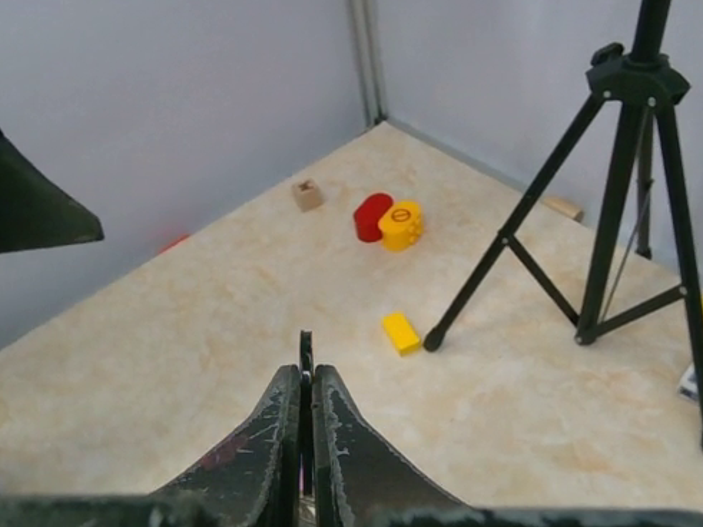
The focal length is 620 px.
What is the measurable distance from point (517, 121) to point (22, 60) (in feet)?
1.942

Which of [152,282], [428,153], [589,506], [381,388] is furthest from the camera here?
[428,153]

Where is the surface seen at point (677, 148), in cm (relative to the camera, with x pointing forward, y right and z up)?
(45.3, 23.3, 8.2)

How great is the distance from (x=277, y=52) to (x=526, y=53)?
13.40 inches

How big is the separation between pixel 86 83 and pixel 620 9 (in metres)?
0.590

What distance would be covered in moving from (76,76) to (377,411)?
51.7 cm

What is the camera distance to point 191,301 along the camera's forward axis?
0.768 meters

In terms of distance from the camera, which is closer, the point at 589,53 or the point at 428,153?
the point at 589,53

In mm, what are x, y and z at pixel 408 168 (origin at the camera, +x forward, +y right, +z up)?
(895, 81, 135)

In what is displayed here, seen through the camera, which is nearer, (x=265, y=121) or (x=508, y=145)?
(x=508, y=145)

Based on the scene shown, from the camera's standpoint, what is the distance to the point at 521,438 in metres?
0.572

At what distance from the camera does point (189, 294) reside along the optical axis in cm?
77.8

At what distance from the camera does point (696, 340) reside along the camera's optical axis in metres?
0.499

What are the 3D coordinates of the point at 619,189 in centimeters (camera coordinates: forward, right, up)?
(51.8, 21.9, 6.0)

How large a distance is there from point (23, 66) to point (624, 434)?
2.384 ft

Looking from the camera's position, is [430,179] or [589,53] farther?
[430,179]

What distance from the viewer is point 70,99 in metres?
0.729

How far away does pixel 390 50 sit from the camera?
0.938 metres

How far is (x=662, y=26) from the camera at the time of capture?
1.418 feet

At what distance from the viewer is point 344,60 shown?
3.143ft

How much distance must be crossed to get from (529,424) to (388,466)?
534 millimetres

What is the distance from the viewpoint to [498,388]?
0.615m

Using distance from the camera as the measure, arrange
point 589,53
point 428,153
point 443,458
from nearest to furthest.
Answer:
point 443,458 → point 589,53 → point 428,153
